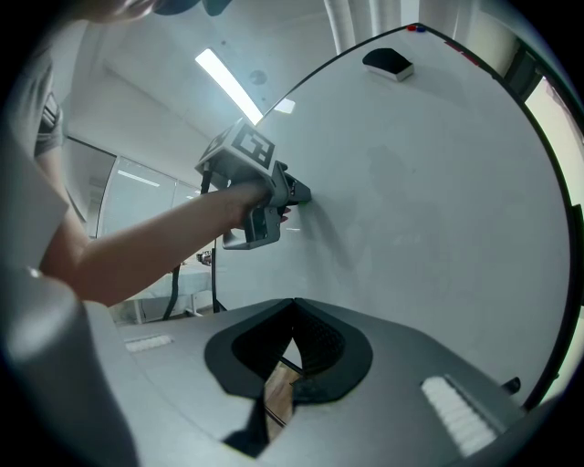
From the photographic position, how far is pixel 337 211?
244mm

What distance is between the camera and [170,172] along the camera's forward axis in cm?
174.5

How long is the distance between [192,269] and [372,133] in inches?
99.45

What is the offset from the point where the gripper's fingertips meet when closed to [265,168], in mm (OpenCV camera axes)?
(-26, -128, 48)

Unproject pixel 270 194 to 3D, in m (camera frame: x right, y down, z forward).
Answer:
(-0.030, -0.047, 0.170)

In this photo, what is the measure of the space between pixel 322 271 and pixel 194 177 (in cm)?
289.5

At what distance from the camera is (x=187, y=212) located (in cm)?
13.3

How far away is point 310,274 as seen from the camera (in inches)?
10.79

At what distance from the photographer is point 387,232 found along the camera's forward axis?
181 millimetres

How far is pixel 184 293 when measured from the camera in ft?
5.025

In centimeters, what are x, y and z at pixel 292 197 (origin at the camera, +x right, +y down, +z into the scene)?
(-0.2, -5.6, 22.3)

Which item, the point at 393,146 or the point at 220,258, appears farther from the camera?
the point at 220,258

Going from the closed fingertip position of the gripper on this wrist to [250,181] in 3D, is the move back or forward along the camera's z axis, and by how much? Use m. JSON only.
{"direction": "forward", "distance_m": 0.075}

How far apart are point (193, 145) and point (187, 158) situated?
0.973 feet

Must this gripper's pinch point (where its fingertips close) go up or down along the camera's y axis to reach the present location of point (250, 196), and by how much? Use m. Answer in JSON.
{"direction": "up", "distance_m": 0.099}

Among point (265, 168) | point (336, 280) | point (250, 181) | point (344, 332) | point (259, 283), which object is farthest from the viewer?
point (259, 283)

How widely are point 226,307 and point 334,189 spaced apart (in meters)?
0.719

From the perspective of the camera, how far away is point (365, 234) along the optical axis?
20.5 cm

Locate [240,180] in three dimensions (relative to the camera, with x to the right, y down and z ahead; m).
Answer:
(-0.081, -0.078, 0.195)

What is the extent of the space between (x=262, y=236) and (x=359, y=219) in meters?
0.155

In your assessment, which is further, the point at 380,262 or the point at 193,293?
the point at 193,293

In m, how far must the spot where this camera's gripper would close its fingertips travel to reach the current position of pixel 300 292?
0.200

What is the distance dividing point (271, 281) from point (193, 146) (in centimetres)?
300.1

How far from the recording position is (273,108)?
460 mm

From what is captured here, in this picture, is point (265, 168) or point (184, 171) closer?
point (265, 168)

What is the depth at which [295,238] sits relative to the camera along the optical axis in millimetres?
312

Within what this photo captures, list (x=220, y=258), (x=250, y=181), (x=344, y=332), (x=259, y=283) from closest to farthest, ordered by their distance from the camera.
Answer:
1. (x=344, y=332)
2. (x=250, y=181)
3. (x=259, y=283)
4. (x=220, y=258)
